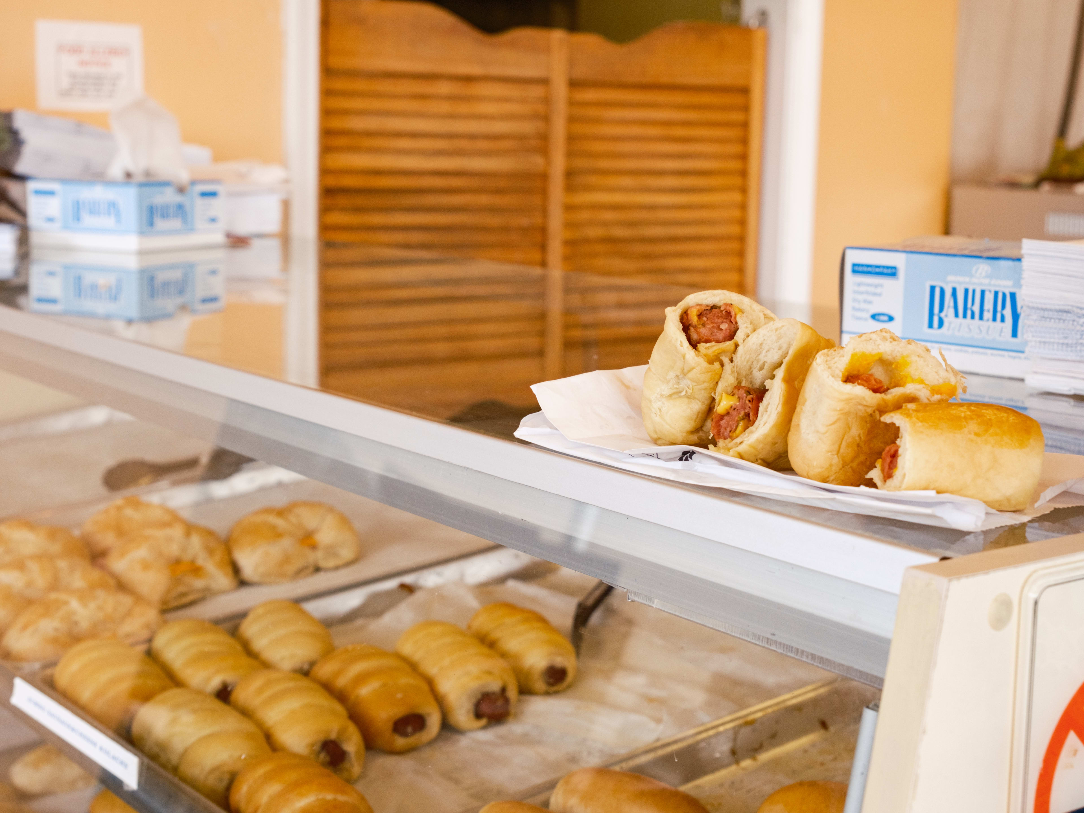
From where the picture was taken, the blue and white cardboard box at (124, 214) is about 210.4 centimeters away.
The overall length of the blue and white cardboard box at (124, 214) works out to 26.5 centimeters.
